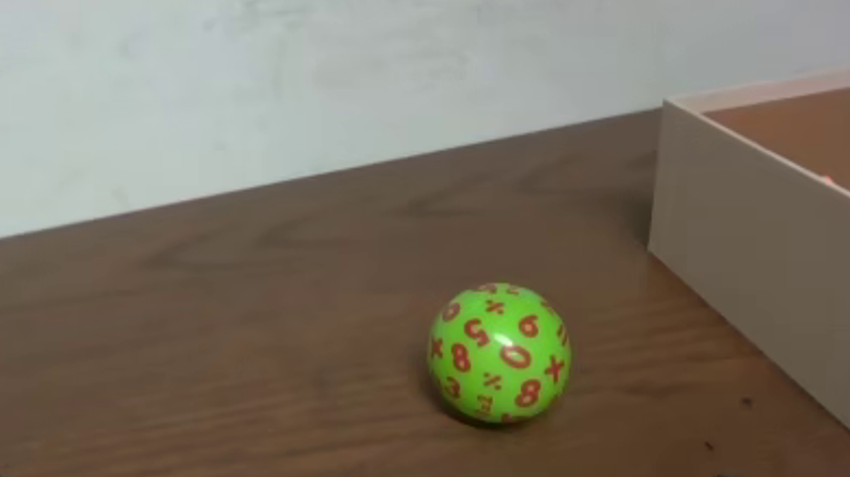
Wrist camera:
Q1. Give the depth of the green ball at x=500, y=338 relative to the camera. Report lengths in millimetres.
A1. 309 mm.

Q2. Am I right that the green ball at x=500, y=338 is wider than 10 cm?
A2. Nope.

